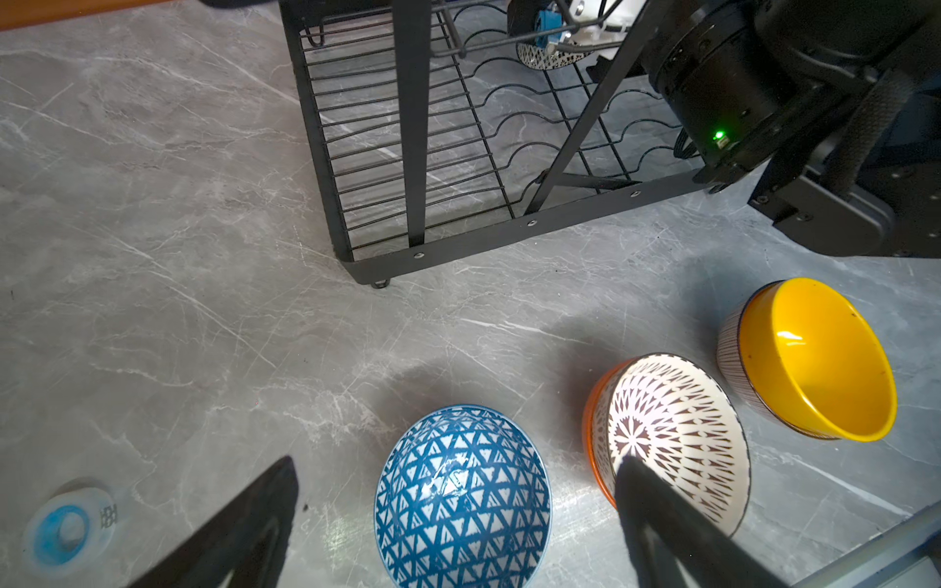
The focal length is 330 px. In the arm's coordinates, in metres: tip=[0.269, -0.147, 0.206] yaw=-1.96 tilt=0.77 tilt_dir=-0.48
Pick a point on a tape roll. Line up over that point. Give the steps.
Tape roll: at (70, 529)
Where the gripper would land: (442, 427)
Error right in the picture ≈ -0.264 m
Error up in the picture ≈ -0.064 m
Picture right, in the arm's axes = (cos(yaw), sin(yaw)) = (cos(-1.96), sin(-1.96)) = (-0.379, -0.925)
Picture up, in the arm's axes = (-sin(yaw), cos(yaw)) = (0.925, -0.379)
Move = error right · picture right + error up · picture up = -0.264 · (-0.379, -0.925) + (-0.064) · (0.925, -0.379) = (0.041, 0.268) m
Target = tip + move = (0.269, -0.147) + (0.041, 0.268) = (0.310, 0.121) m
Length of the move = √(0.041² + 0.268²) = 0.271 m
Lined up already (within 0.02 m)? 0.271 ≥ 0.02, so no
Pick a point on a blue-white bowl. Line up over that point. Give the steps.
Blue-white bowl: at (462, 493)
Where the gripper would land: (442, 427)
Error right in the picture ≈ 0.017 m
Error up in the picture ≈ -0.046 m
Picture right, in the arm's axes = (cos(yaw), sin(yaw)) = (cos(-1.96), sin(-1.96)) = (-0.379, -0.925)
Picture up, in the arm's axes = (-sin(yaw), cos(yaw)) = (0.925, -0.379)
Move = error right · picture right + error up · picture up = 0.017 · (-0.379, -0.925) + (-0.046) · (0.925, -0.379) = (-0.049, 0.002) m
Target = tip + move = (0.269, -0.147) + (-0.049, 0.002) = (0.220, -0.145) m
Length of the move = √((-0.049)² + 0.002²) = 0.049 m
Lined up already (within 0.02 m)? 0.049 ≥ 0.02, so no
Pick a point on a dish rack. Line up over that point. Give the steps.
Dish rack: at (449, 135)
Where the gripper would land: (442, 427)
Error right in the picture ≈ 0.004 m
Error up in the picture ≈ 0.267 m
Picture right, in the arm's axes = (cos(yaw), sin(yaw)) = (cos(-1.96), sin(-1.96)) = (-0.379, -0.925)
Picture up, in the arm's axes = (-sin(yaw), cos(yaw)) = (0.925, -0.379)
Move = error right · picture right + error up · picture up = 0.004 · (-0.379, -0.925) + 0.267 · (0.925, -0.379) = (0.245, -0.105) m
Target = tip + move = (0.269, -0.147) + (0.245, -0.105) = (0.514, -0.252) m
Length of the move = √(0.245² + (-0.105)²) = 0.267 m
Lined up already (within 0.02 m)? 0.267 ≥ 0.02, so no
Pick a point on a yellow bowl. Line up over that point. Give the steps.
Yellow bowl: at (815, 362)
Where the gripper would land: (442, 427)
Error right in the picture ≈ 0.311 m
Error up in the picture ≈ 0.045 m
Picture right, in the arm's axes = (cos(yaw), sin(yaw)) = (cos(-1.96), sin(-1.96)) = (-0.379, -0.925)
Picture up, in the arm's axes = (-sin(yaw), cos(yaw)) = (0.925, -0.379)
Move = error right · picture right + error up · picture up = 0.311 · (-0.379, -0.925) + 0.045 · (0.925, -0.379) = (-0.076, -0.305) m
Target = tip + move = (0.269, -0.147) + (-0.076, -0.305) = (0.193, -0.452) m
Length of the move = √((-0.076)² + (-0.305)²) = 0.314 m
Lined up already (within 0.02 m)? 0.314 ≥ 0.02, so no
